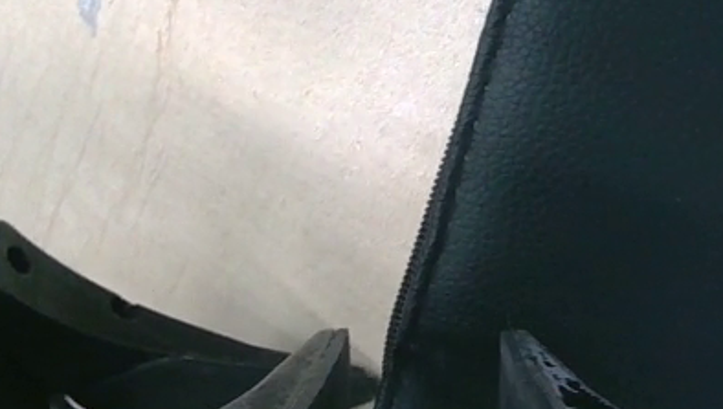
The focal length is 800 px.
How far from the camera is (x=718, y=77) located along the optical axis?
0.432 feet

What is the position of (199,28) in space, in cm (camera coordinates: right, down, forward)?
(-5.7, -6.2, 28.8)

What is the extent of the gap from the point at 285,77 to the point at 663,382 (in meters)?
0.159

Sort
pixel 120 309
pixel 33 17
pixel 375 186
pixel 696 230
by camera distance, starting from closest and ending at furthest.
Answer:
pixel 696 230 < pixel 120 309 < pixel 375 186 < pixel 33 17

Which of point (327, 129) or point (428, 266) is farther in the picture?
point (327, 129)

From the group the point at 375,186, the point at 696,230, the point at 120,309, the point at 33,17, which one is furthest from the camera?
the point at 33,17

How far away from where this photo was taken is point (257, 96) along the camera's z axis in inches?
10.74

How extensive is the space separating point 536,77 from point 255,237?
16.3 cm

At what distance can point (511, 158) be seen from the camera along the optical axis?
5.73 inches

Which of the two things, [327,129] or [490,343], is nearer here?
[490,343]

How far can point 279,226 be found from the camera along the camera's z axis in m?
0.274

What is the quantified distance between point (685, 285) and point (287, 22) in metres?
0.160

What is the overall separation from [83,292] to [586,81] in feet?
0.460

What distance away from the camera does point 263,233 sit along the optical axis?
0.280 metres

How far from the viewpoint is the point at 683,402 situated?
151 millimetres

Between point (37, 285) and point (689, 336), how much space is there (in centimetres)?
15.0

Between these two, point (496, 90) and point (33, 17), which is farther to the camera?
point (33, 17)

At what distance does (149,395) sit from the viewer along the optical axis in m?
0.223

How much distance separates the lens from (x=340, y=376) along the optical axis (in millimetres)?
133

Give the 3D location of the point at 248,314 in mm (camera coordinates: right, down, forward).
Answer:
(-40, 40, 291)

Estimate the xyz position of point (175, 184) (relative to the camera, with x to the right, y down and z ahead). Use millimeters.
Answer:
(-70, -8, 309)

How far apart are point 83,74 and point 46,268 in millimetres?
155

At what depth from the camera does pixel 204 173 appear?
0.974 ft
